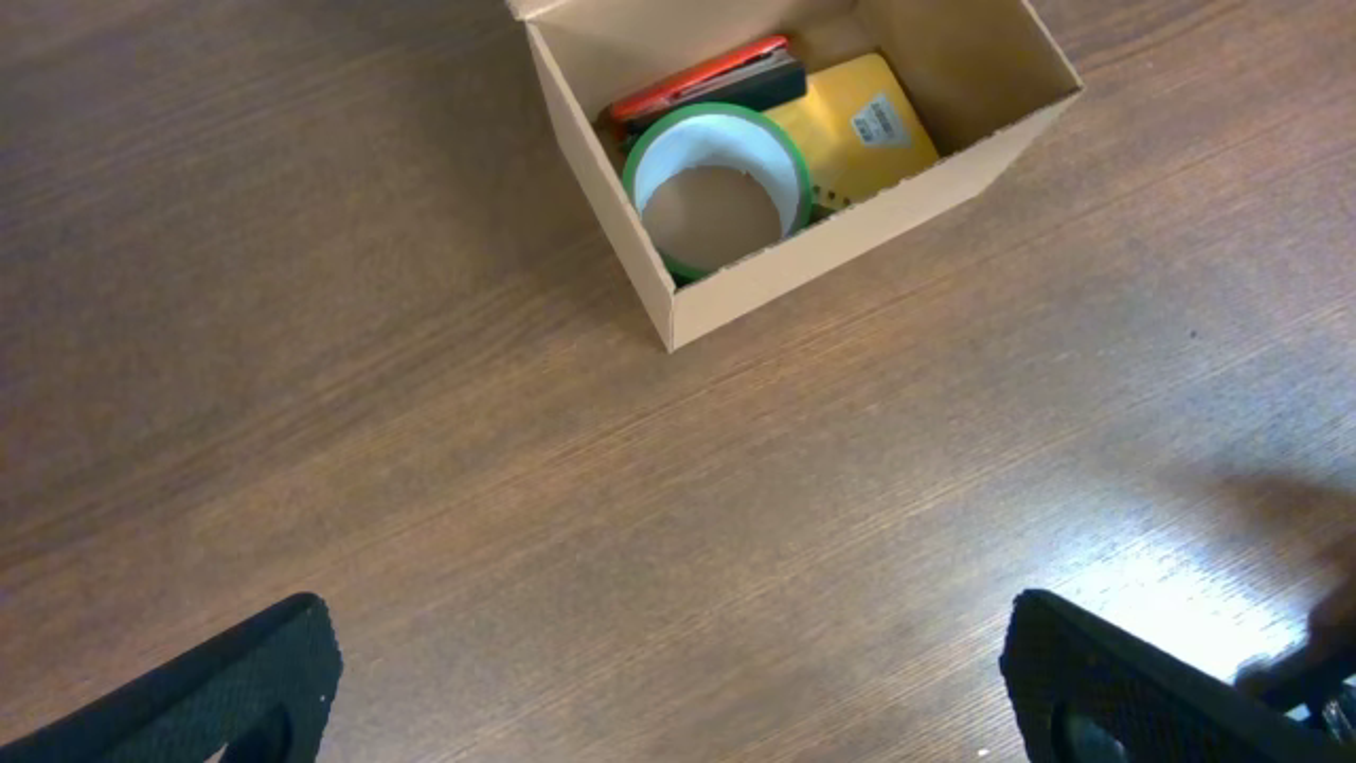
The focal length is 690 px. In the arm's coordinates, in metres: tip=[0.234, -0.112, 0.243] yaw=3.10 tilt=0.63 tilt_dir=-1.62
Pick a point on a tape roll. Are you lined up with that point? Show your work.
Tape roll: at (719, 187)
Going straight down, the gripper lands at: (673, 539)
Gap right in the image ≈ 0.023 m
Gap up in the image ≈ 0.187 m
Image right, in the arm's axes = (cos(yaw), sin(yaw)) = (cos(3.10), sin(3.10)) = (-0.999, 0.042)
Image up, in the arm's axes = (-sin(yaw), cos(yaw)) = (-0.042, -0.999)
Move = gap right * image right + gap up * image up = 0.023 * (-0.999, 0.042) + 0.187 * (-0.042, -0.999) = (-0.031, -0.186) m
Goal = tip + move = (0.234, -0.112) + (-0.031, -0.186) = (0.203, -0.298) m
Length of the move = sqrt((-0.031)^2 + (-0.186)^2) = 0.189 m
Lined up (within 0.02 m)? 0.189 >= 0.02, so no
